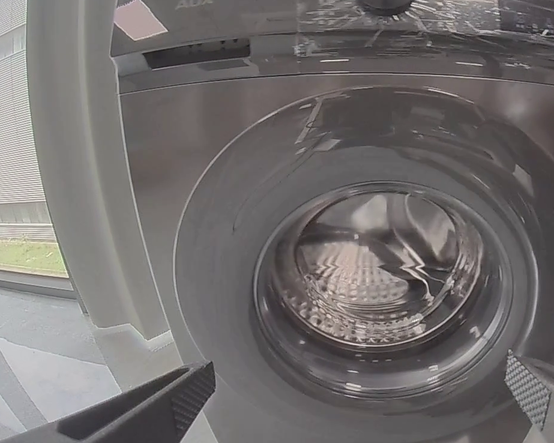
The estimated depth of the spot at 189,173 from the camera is 34.5 cm.
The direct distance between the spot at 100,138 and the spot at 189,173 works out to 59.8 cm.
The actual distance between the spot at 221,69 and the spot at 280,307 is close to 30.5 cm.
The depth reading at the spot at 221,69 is 29.4 cm.
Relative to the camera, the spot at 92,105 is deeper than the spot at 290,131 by 48.4 cm.
